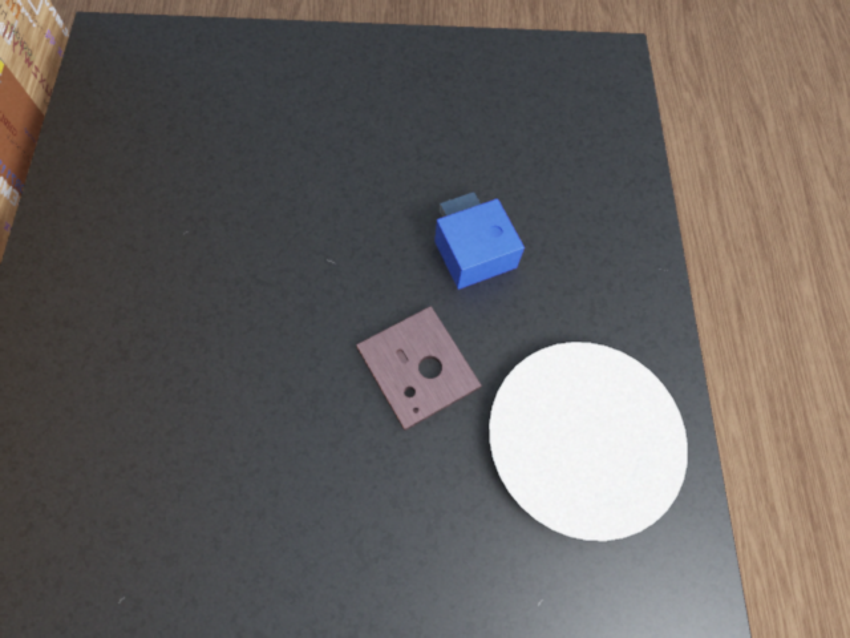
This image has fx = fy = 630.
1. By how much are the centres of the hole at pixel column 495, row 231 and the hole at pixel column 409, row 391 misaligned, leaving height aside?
8 inches
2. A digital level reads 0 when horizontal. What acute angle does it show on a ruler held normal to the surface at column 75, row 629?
90 deg
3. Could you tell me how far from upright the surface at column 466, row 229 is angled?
90 deg
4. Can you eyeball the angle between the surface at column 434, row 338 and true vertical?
90 deg
